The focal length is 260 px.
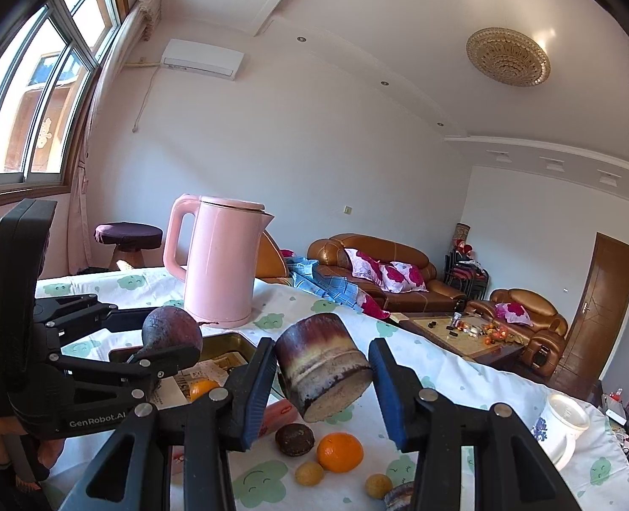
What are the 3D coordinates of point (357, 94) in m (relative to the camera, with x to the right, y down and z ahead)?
(0.515, -2.002, 2.738)

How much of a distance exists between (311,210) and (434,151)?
232.7 centimetres

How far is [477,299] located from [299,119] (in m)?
3.34

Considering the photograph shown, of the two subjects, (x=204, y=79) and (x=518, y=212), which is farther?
(x=518, y=212)

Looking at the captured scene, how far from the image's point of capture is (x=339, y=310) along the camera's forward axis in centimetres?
50.8

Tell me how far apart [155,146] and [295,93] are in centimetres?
151.9

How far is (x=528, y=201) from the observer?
10.194 feet

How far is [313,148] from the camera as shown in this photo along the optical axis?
2.69 m

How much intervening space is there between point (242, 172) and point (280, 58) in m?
1.38

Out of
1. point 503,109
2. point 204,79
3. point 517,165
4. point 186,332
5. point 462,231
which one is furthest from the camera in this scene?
point 462,231

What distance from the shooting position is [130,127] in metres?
1.75

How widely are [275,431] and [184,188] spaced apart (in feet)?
7.90

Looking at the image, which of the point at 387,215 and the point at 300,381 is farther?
the point at 387,215

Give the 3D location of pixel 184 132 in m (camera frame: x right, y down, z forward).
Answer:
(-1.211, -1.175, 2.027)

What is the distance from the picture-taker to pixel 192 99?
196.3cm

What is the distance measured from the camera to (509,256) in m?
3.33

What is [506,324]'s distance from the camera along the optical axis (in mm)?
2367

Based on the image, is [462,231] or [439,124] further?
[462,231]

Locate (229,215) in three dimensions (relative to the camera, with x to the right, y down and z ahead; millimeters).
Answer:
(-141, -67, 412)

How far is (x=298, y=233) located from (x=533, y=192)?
12.527 feet

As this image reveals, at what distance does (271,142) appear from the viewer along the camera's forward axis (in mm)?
2458

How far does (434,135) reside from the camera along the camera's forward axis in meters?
3.48

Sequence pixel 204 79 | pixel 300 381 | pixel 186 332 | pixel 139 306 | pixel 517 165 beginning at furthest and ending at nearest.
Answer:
1. pixel 517 165
2. pixel 204 79
3. pixel 139 306
4. pixel 186 332
5. pixel 300 381
